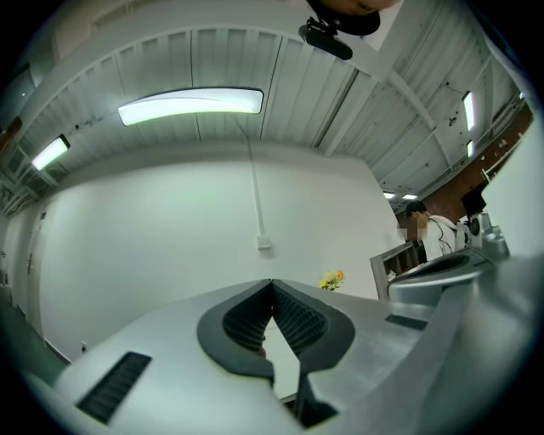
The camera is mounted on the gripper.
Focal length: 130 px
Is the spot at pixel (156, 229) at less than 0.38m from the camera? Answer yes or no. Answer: No.
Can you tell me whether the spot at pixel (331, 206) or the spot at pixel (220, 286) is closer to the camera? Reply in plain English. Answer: The spot at pixel (220, 286) is closer to the camera.
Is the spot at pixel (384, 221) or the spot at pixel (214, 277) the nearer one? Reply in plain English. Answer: The spot at pixel (214, 277) is closest.
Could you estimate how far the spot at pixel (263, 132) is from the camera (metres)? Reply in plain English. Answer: 1.40m or so.
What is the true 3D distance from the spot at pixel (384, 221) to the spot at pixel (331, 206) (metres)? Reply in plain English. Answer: I get 0.91m.
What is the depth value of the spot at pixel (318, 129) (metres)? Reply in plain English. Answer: It's 1.47m away.
